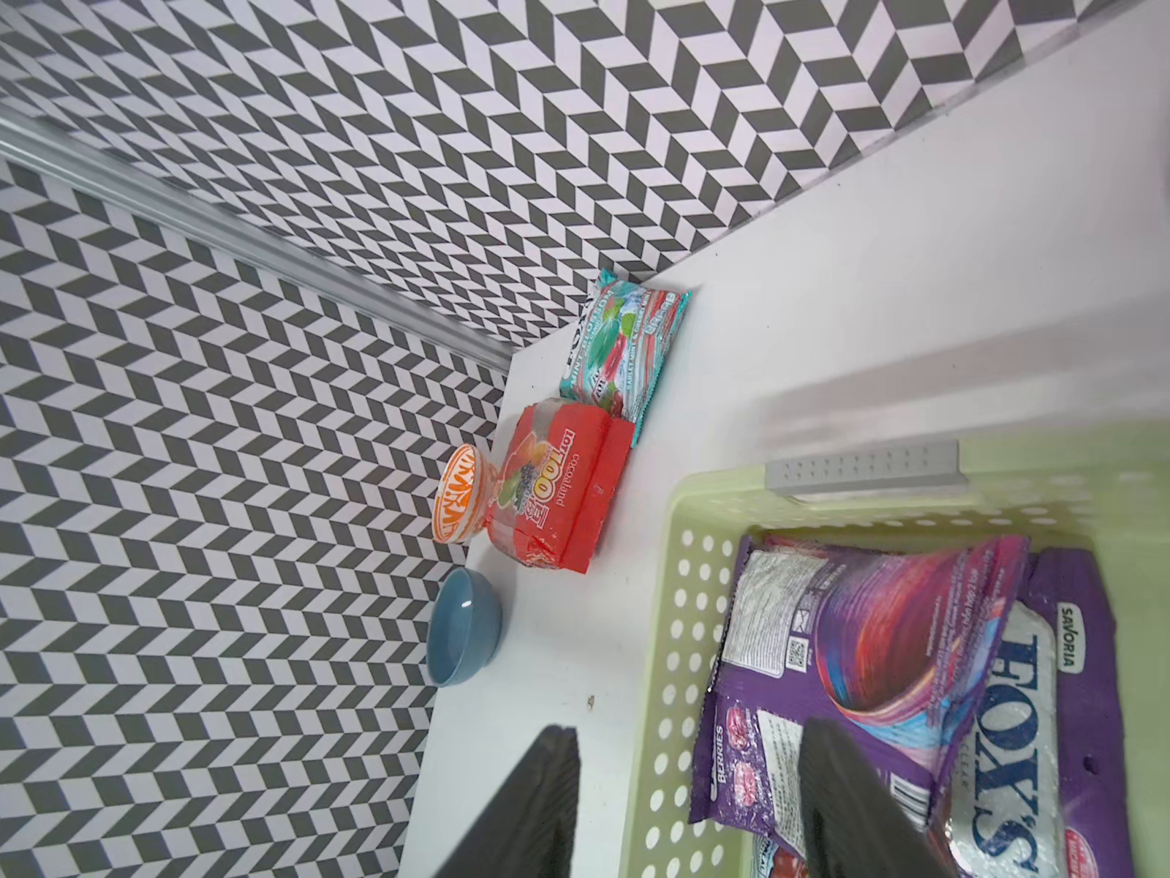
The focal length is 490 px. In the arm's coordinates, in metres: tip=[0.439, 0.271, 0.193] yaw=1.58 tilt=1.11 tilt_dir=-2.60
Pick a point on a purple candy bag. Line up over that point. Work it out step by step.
Purple candy bag: pixel (862, 635)
Where the gripper would land: (918, 724)
Offset right in the picture: about -0.019 m
Offset up in the picture: about 0.028 m
Picture right, in the arm's axes = (cos(yaw), sin(yaw)) = (cos(1.58), sin(1.58)) = (-0.009, 1.000)
Picture up, in the arm's axes = (-sin(yaw), cos(yaw)) = (-1.000, -0.009)
Move = offset right * picture right + offset up * picture up = -0.019 * (-0.009, 1.000) + 0.028 * (-1.000, -0.009) = (-0.028, -0.019) m
New position = tip + move = (0.439, 0.271) + (-0.028, -0.019) = (0.411, 0.252) m
Distance to move = sqrt((-0.028)^2 + (-0.019)^2) = 0.034 m
Lined up before the move (within 0.02 m)? 0.034 >= 0.02, so no
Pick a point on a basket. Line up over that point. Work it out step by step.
Basket: pixel (1155, 495)
Where the gripper would land: (918, 724)
Offset right in the picture: about 0.078 m
Offset up in the picture: about 0.060 m
Picture right, in the arm's axes = (cos(yaw), sin(yaw)) = (cos(1.58), sin(1.58)) = (-0.009, 1.000)
Picture up, in the arm's axes = (-sin(yaw), cos(yaw)) = (-1.000, -0.009)
Move = offset right * picture right + offset up * picture up = 0.078 * (-0.009, 1.000) + 0.060 * (-1.000, -0.009) = (-0.061, 0.077) m
New position = tip + move = (0.439, 0.271) + (-0.061, 0.077) = (0.378, 0.348) m
Distance to move = sqrt((-0.061)^2 + 0.077^2) = 0.098 m
Lined up before the move (within 0.02 m)? 0.098 >= 0.02, so no
